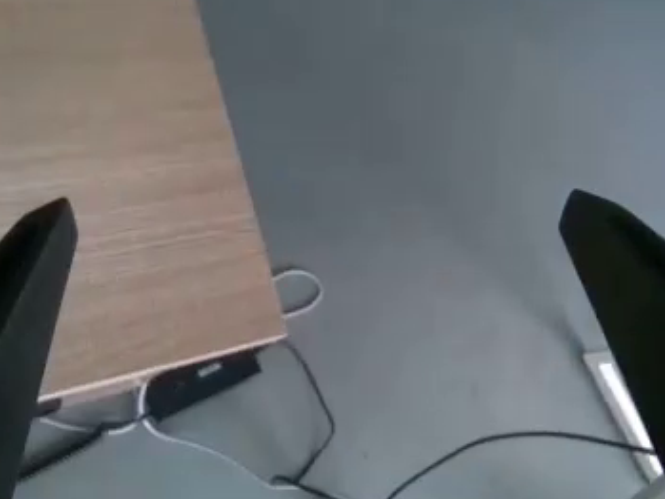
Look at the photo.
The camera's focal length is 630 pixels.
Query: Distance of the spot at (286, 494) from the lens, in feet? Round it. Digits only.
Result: 4
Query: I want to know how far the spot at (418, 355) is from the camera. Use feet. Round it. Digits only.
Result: 5
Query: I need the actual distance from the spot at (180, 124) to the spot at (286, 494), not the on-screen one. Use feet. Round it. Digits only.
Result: 3
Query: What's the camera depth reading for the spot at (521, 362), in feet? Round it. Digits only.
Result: 5
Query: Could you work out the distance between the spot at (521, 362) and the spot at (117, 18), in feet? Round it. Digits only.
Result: 4
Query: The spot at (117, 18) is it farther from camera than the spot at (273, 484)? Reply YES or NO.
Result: NO
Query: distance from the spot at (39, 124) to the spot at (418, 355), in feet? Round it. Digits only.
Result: 4
